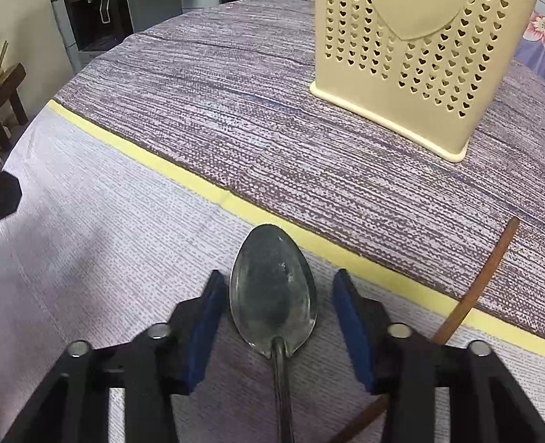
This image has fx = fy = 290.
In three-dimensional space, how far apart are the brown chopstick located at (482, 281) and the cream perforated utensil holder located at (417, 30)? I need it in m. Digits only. 0.144
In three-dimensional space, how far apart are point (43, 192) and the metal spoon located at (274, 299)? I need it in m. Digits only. 0.190
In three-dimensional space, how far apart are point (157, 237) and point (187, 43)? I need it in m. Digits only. 0.265
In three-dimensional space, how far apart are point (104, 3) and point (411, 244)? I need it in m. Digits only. 0.974
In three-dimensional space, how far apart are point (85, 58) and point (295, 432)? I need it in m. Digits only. 1.160
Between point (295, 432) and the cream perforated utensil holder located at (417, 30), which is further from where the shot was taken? cream perforated utensil holder located at (417, 30)
